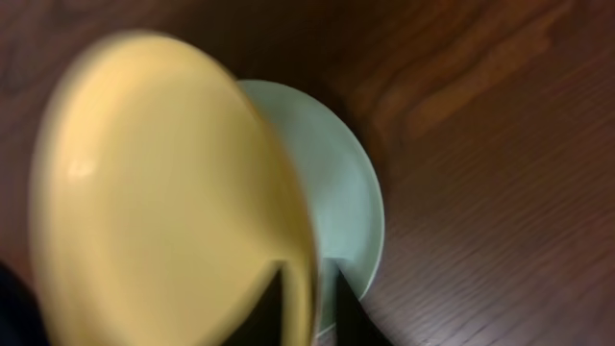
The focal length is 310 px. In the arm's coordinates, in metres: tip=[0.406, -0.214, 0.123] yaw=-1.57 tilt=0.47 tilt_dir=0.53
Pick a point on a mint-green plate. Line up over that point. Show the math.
Mint-green plate: pixel (338, 179)
Going straight down, the gripper lands at: (349, 218)
Offset right in the picture ≈ -0.008 m
Offset up in the picture ≈ 0.027 m
Picture right, in the arm's axes = (cos(yaw), sin(yaw)) = (cos(-1.57), sin(-1.57)) = (0.001, -1.000)
Picture up, in the arm's axes = (-sin(yaw), cos(yaw)) = (1.000, 0.001)
Move = offset right × picture right + offset up × picture up = -0.008 × (0.001, -1.000) + 0.027 × (1.000, 0.001) = (0.027, 0.008) m
Target = tip + move = (0.406, -0.214) + (0.027, 0.008) = (0.433, -0.206) m
Distance to move = √(0.027² + 0.008²) = 0.028 m
Lined up before the move (within 0.02 m)? 0.028 ≥ 0.02, so no
